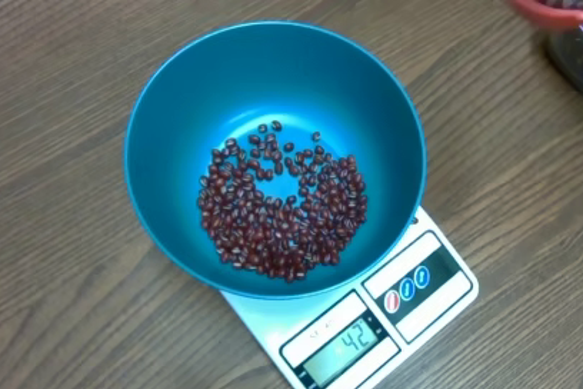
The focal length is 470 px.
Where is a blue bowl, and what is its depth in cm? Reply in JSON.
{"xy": [265, 72], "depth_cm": 30.5}
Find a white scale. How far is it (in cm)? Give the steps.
Position in the image: (342, 335)
Edges: (272, 361), (442, 234)
Span in pixels = √((442 − 272)² + (361 − 234)²) = 212 px
True span ≈ 15.1 cm
Depth = focal length × true span ÷ span in pixels = 470 × 15.1 ÷ 212 = 33.5 cm
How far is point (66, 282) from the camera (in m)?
0.326
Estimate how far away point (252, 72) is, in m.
0.302
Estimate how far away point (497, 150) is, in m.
0.392
